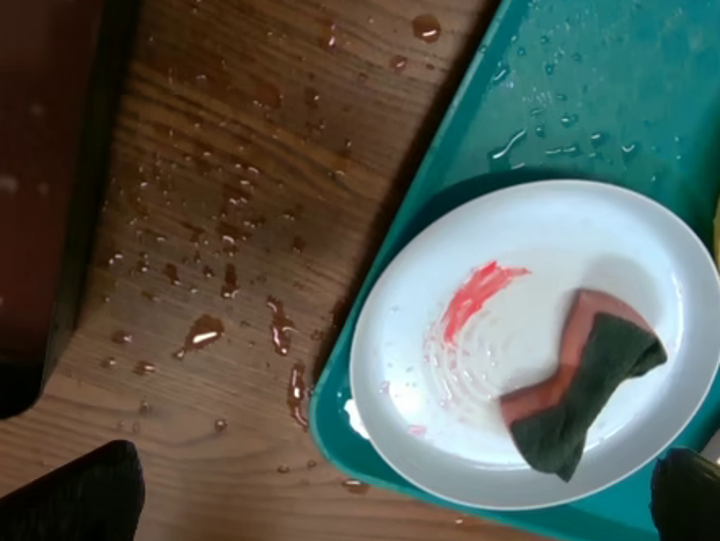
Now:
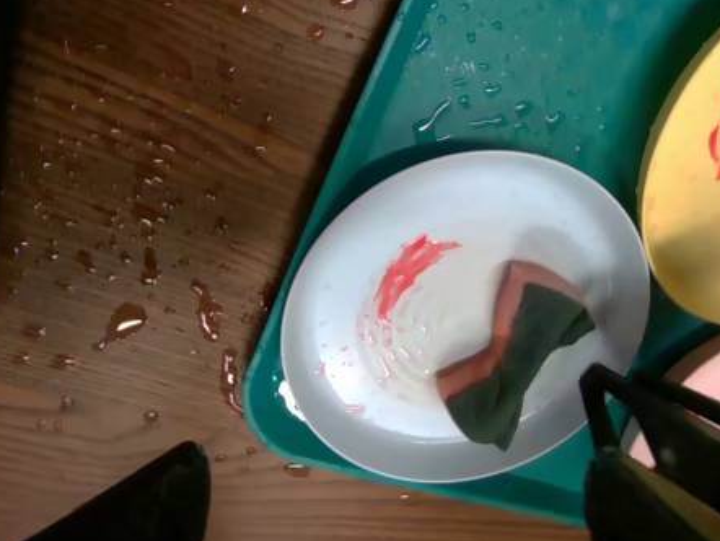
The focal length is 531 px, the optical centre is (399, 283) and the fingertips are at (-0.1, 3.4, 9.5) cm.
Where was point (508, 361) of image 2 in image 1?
[575, 390]
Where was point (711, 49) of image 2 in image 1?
out of view
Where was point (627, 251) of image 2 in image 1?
[702, 283]
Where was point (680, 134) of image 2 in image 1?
out of view
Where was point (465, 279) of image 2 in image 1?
[533, 305]
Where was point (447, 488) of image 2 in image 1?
[504, 515]
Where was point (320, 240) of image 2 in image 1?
[393, 262]
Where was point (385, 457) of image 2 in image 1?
[443, 479]
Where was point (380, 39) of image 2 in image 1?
[461, 71]
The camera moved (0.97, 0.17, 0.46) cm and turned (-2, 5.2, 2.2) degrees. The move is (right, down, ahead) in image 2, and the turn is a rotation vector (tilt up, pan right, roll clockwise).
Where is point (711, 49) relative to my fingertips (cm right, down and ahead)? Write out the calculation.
In image 1: out of view, so can't triangulate
Depth by eye ≈ 21.9 cm
Right of the camera ≈ 13.0 cm
Down from the camera ≈ -9.8 cm
Offset = (right, down, depth) - fingertips = (13.0, -9.8, 21.9) - (-0.1, 3.4, 9.5) = (13.1, -13.2, 12.4) cm
Between the fingers? no
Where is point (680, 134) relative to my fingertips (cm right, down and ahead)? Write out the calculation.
In image 1: out of view, so can't triangulate
Depth by eye ≈ 24.6 cm
Right of the camera = (x - centre x) * depth / focal length = (680 - 399) * 24.6 / 531 = 13.0 cm
Down from the camera = (y - centre y) * depth / focal length = (134 - 283) * 24.6 / 531 = -6.9 cm
Offset = (right, down, depth) - fingertips = (13.0, -6.9, 24.6) - (-0.1, 3.4, 9.5) = (13.1, -10.3, 15.1) cm
Between the fingers? no
